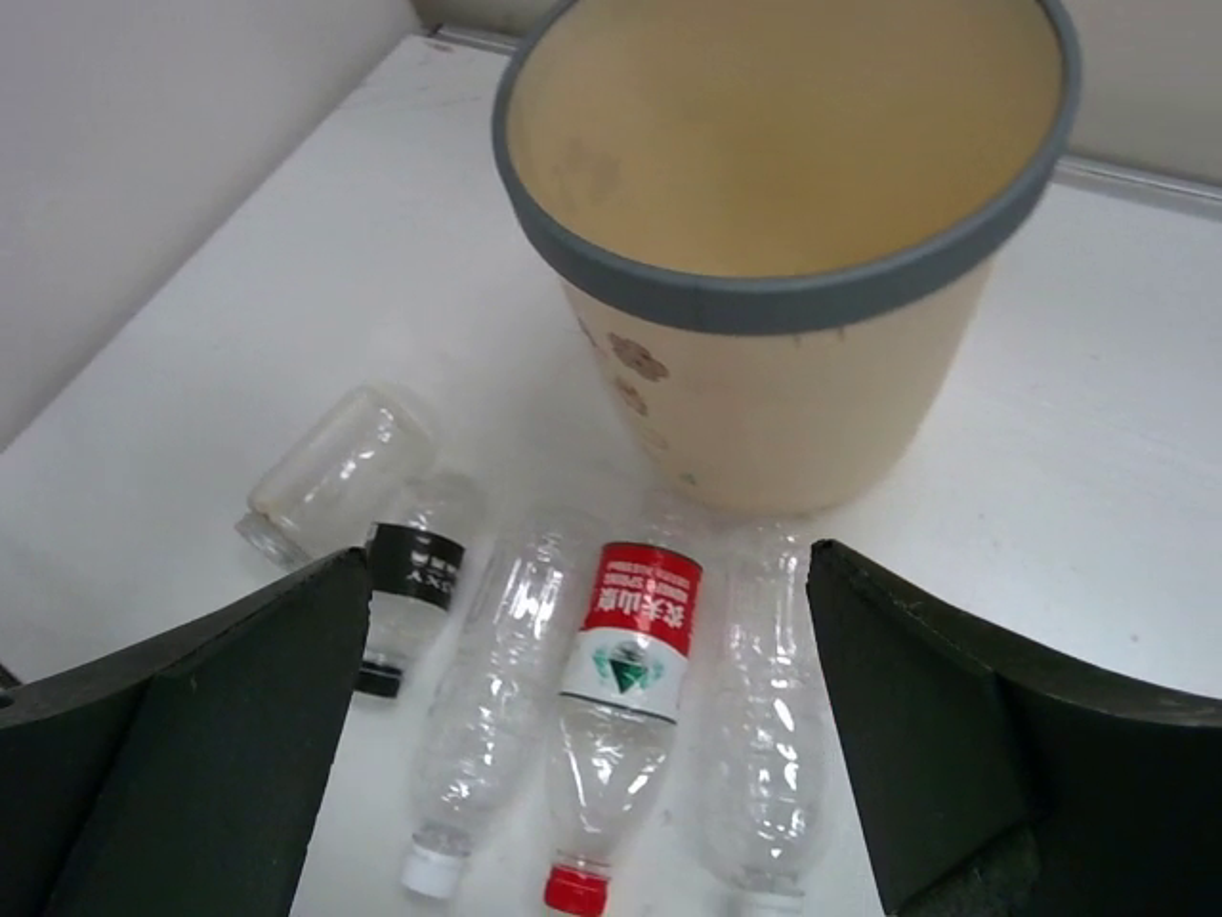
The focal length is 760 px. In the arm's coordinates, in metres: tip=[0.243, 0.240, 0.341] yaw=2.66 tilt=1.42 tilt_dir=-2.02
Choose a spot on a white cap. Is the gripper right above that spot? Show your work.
White cap: pixel (430, 874)
Going straight down, the gripper lands at: (711, 791)
Offset right in the image ≈ -0.145 m
Offset up in the image ≈ -0.040 m
Image right, in the arm's axes = (cos(yaw), sin(yaw)) = (cos(2.66), sin(2.66)) = (-0.886, 0.463)
Image up, in the arm's axes = (-sin(yaw), cos(yaw)) = (-0.463, -0.886)
Move = offset right × image right + offset up × image up = -0.145 × (-0.886, 0.463) + (-0.040) × (-0.463, -0.886) = (0.147, -0.032) m
New position = tip + move = (0.243, 0.240) + (0.147, -0.032) = (0.390, 0.208) m
Length of the move = √(0.147² + (-0.032)²) = 0.150 m
Lined up (within 0.02 m)? 0.150 ≥ 0.02, so no
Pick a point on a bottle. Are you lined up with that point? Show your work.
Bottle: pixel (625, 669)
Going straight down, the gripper lands at: (711, 791)
Offset right in the image ≈ -0.037 m
Offset up in the image ≈ 0.053 m
Image right, in the arm's axes = (cos(yaw), sin(yaw)) = (cos(2.66), sin(2.66)) = (-0.886, 0.463)
Image up, in the arm's axes = (-sin(yaw), cos(yaw)) = (-0.463, -0.886)
Move = offset right × image right + offset up × image up = -0.037 × (-0.886, 0.463) + 0.053 × (-0.463, -0.886) = (0.008, -0.064) m
New position = tip + move = (0.243, 0.240) + (0.008, -0.064) = (0.251, 0.176) m
Length of the move = √(0.008² + (-0.064)²) = 0.064 m
Lined up (within 0.02 m)? 0.064 ≥ 0.02, so no
